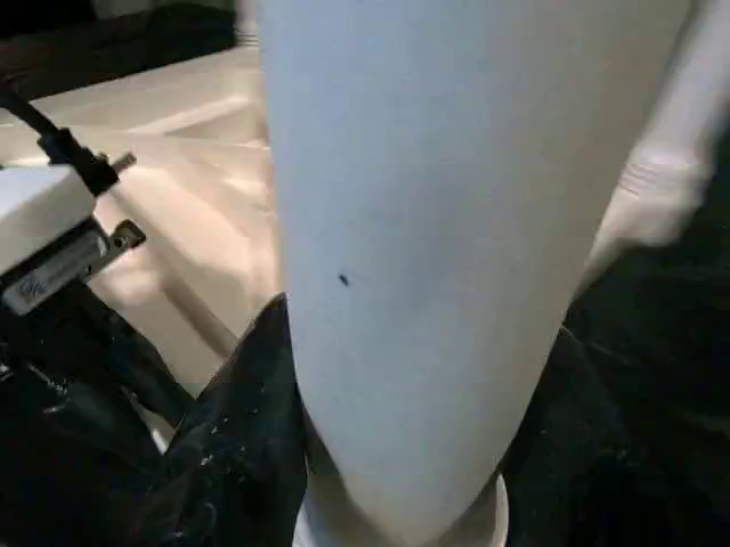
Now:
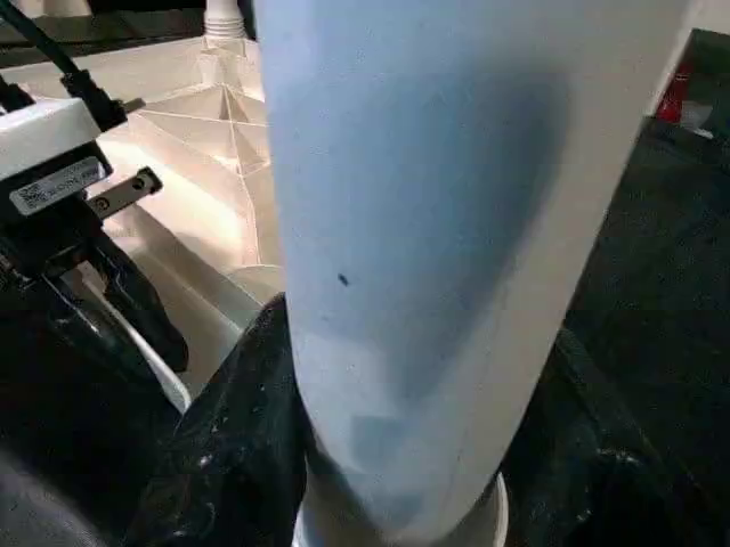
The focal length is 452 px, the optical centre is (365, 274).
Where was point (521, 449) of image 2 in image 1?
on the gripper
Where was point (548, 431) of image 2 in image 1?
on the gripper
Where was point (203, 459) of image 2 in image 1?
on the gripper
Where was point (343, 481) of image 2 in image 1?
on the gripper
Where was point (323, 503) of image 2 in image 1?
on the gripper
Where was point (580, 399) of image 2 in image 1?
on the gripper
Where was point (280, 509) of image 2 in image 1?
on the gripper
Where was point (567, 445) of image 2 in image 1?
on the gripper
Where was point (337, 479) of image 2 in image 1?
on the gripper
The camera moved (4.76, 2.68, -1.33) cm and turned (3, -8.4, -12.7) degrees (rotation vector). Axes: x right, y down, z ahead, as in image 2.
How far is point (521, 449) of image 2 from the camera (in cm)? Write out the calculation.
Match in image 1: it moves with the camera, so can't triangulate
Depth ≈ 7.7 cm
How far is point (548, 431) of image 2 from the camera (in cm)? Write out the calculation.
Match in image 1: it moves with the camera, so can't triangulate
Depth ≈ 7.1 cm
